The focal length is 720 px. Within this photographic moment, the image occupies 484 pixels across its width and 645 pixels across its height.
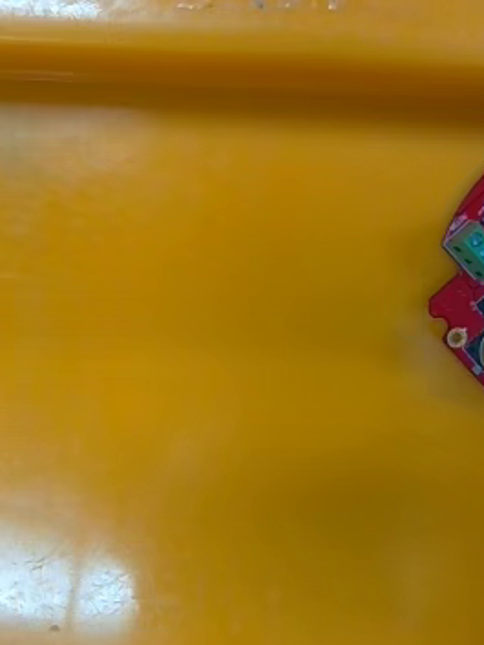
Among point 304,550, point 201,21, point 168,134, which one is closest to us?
point 201,21

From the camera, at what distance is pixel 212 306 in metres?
0.226

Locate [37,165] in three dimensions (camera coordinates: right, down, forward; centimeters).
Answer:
(-6.0, -4.6, 21.0)

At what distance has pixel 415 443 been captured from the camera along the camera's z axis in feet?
0.806

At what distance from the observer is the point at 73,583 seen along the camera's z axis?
251 millimetres

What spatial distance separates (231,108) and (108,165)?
39 mm

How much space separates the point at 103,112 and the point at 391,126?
0.274 feet

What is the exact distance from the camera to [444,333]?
0.235m

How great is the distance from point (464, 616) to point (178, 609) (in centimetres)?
10.9

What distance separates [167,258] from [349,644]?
16.3 centimetres

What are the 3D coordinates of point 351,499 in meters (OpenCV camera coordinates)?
(0.038, 0.062, 0.250)

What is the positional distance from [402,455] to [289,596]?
6.8cm

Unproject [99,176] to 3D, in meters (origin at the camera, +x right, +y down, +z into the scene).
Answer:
(-0.042, -0.043, 0.212)

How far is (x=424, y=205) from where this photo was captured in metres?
0.223

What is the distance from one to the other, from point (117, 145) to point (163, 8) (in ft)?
0.239

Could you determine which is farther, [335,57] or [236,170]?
[236,170]

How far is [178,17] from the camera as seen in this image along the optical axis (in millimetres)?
142

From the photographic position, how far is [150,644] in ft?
0.855

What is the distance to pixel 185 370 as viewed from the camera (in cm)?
23.1

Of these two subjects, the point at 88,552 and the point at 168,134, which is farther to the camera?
the point at 88,552

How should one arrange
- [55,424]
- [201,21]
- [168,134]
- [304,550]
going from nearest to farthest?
1. [201,21]
2. [168,134]
3. [55,424]
4. [304,550]

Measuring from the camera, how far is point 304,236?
0.223m
